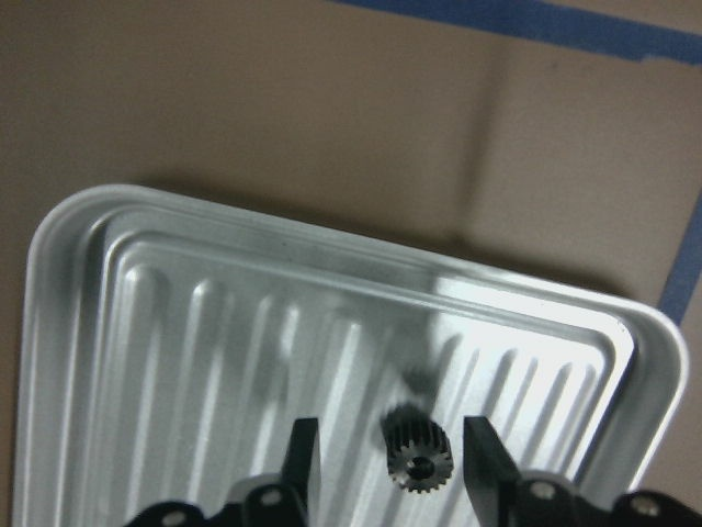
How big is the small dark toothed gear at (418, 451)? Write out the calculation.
True size ~ 2.3 cm
Opposite edges: (413, 417), (424, 491)
Size in pixels = sqrt((424 - 413)**2 + (491 - 417)**2) = 75 px
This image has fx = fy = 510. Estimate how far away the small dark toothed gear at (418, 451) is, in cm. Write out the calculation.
Distance from the camera = focal length * true size / size in pixels = 510 * 2.3 / 75 = 15.6 cm
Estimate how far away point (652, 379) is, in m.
0.162
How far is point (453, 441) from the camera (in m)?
0.172
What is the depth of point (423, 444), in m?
0.157
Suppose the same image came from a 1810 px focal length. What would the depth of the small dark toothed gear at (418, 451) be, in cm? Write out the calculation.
Distance from the camera = focal length * true size / size in pixels = 1810 * 2.3 / 75 = 55.5 cm
